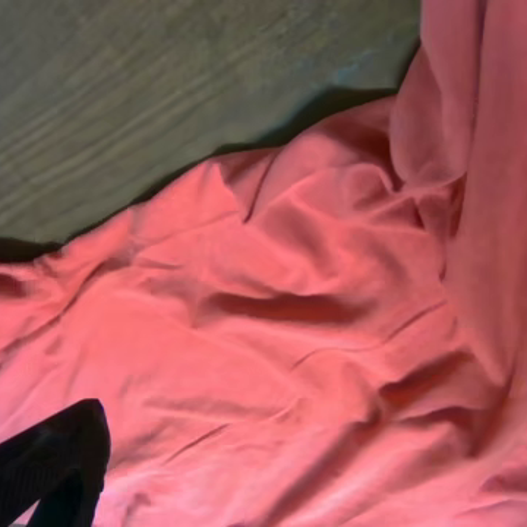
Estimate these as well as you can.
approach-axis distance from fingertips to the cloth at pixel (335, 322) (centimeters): 15
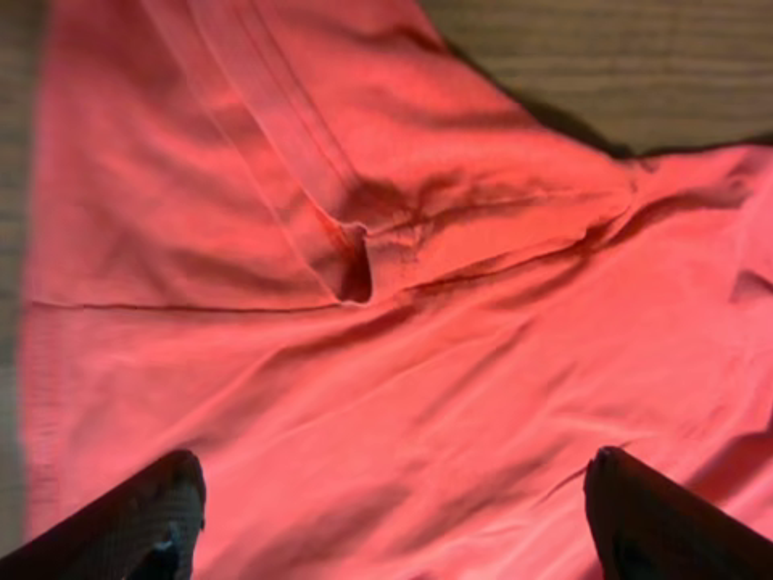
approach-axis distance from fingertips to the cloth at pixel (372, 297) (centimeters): 10
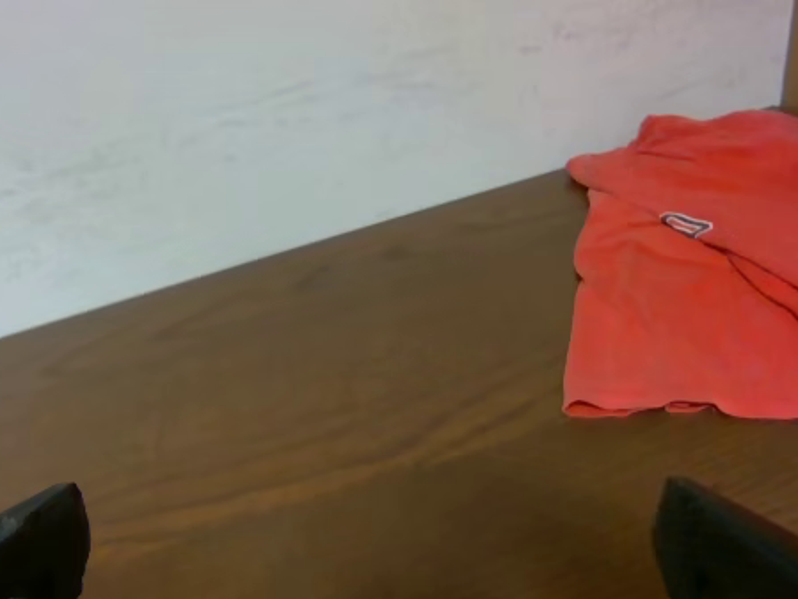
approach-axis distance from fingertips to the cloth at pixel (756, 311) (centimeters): 26
